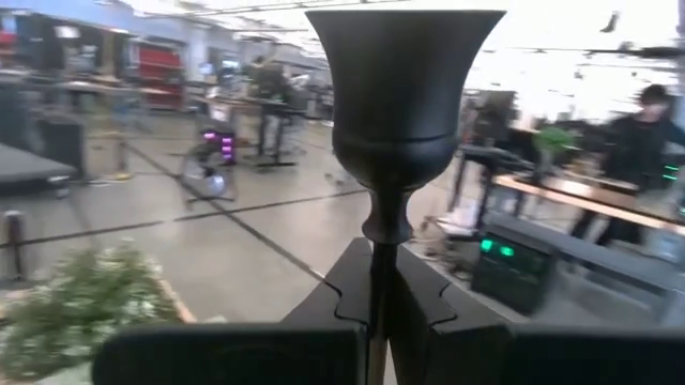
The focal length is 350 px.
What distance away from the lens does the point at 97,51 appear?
4.396 meters

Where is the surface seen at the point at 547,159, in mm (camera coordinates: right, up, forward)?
(1585, 264, 2677)

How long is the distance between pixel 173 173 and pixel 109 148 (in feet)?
3.505

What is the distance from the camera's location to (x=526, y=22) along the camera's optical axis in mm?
3088

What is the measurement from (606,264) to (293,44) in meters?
4.465

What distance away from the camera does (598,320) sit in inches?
96.25

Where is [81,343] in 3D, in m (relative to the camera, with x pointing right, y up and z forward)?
(-0.275, -0.158, 0.364)

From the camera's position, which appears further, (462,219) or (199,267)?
(462,219)

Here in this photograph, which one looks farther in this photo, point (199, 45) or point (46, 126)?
point (199, 45)

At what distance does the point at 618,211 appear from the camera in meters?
2.205

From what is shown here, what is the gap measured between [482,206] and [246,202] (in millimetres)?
2308

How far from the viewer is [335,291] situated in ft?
0.231

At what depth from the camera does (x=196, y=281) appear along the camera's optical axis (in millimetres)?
2187

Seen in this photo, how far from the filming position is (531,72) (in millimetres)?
3179

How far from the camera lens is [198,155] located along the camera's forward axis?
352.7cm

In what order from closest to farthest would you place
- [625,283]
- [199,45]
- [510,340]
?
[510,340] < [625,283] < [199,45]

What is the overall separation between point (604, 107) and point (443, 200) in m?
1.898

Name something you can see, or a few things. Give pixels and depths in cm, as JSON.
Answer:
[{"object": "matte black candle stick holder", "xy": [401, 96], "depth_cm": 7.0}]
